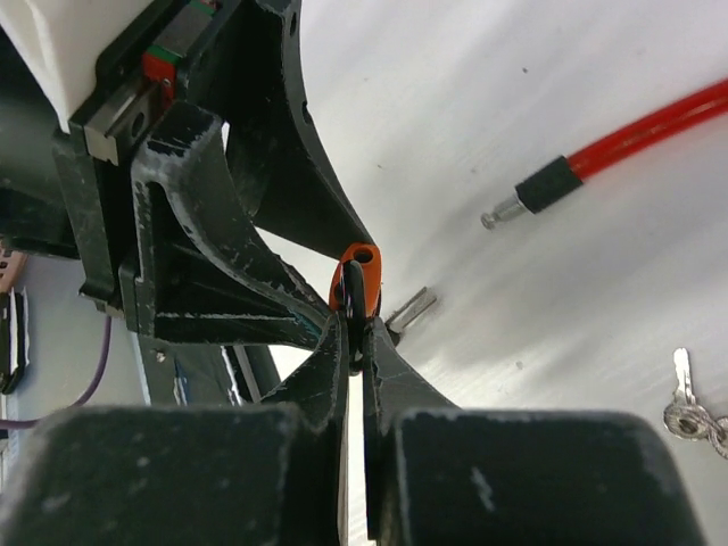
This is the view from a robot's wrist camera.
[INFO] nearer the camera, the surface at (263, 226) or the surface at (358, 270): surface at (358, 270)
[INFO] the surface at (263, 200) depth estimate (centimeters): 19
[INFO] depth reading for the surface at (246, 115) (centimeters): 15
[INFO] the surface at (686, 435) behind the surface at (322, 391) (depth) (centimeters): 8
[INFO] range to the surface at (432, 134) (centimeters): 26
[INFO] distance between the surface at (432, 134) and the surface at (246, 115) (centimeters): 14
